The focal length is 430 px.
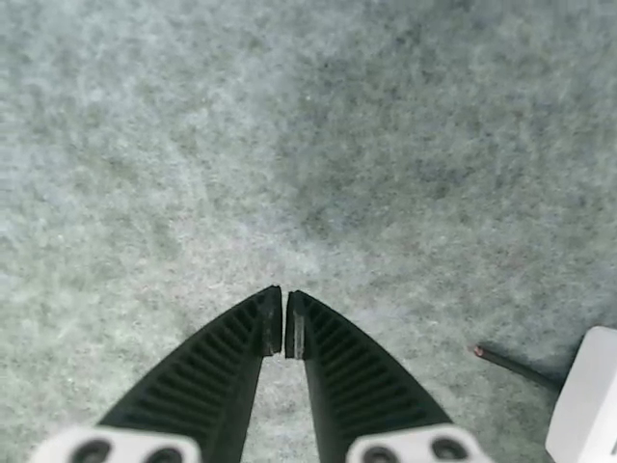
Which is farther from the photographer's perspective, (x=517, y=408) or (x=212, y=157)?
(x=517, y=408)

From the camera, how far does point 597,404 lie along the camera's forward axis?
0.435ft

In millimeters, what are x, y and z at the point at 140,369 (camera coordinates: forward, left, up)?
(159, 65, -50)

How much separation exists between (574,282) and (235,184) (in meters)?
0.11

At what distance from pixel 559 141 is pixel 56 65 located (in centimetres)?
14.4

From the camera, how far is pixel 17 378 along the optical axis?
0.16 metres

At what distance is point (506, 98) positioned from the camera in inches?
4.76

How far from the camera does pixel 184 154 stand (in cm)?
13.0

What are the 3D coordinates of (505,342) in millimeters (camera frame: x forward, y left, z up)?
(150, -64, -38)

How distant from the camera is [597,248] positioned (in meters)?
0.14

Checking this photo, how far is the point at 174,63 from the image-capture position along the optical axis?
4.75 inches

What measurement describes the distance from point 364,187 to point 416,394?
0.208ft

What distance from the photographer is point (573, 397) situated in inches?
5.62

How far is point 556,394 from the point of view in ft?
0.52

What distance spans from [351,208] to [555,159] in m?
0.06

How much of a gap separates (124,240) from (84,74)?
50 millimetres

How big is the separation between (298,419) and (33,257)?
0.357 feet

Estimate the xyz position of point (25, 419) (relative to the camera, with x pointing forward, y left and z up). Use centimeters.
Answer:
(17.0, 11.5, -7.3)

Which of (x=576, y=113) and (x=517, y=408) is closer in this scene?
(x=576, y=113)

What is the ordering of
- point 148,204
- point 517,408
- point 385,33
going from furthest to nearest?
point 517,408 > point 148,204 > point 385,33

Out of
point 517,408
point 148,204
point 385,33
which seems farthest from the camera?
point 517,408

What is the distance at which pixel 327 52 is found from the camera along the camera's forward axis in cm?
11.8
